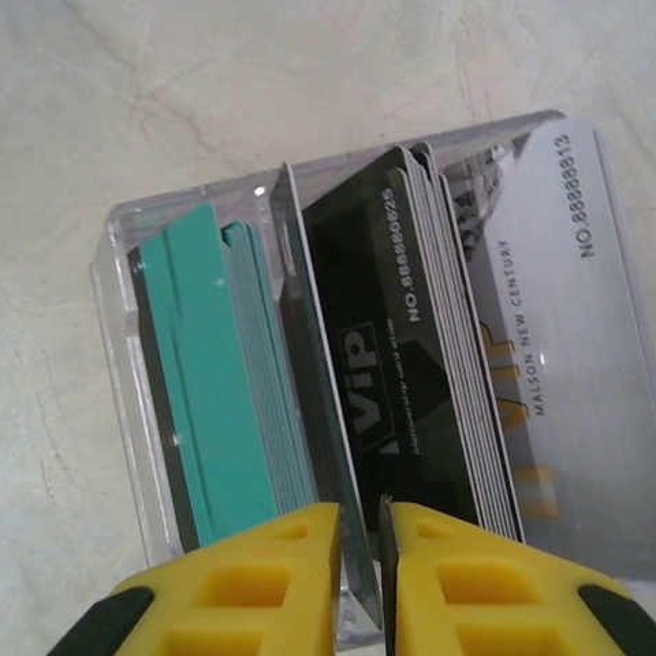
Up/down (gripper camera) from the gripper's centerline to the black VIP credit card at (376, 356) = Up.
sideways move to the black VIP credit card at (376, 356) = 0.003 meters right.
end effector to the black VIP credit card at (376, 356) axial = 0.034 meters.
